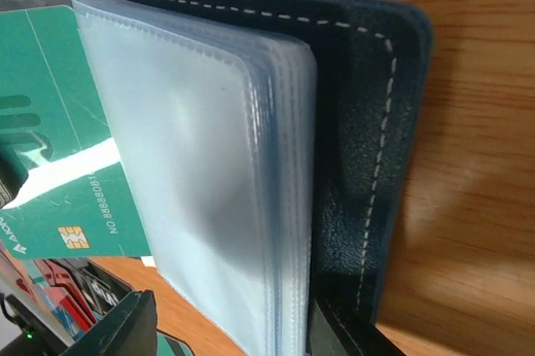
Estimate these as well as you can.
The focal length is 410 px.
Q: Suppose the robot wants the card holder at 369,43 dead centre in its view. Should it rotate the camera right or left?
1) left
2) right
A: 2
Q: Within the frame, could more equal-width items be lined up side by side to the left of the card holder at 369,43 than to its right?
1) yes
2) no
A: 1
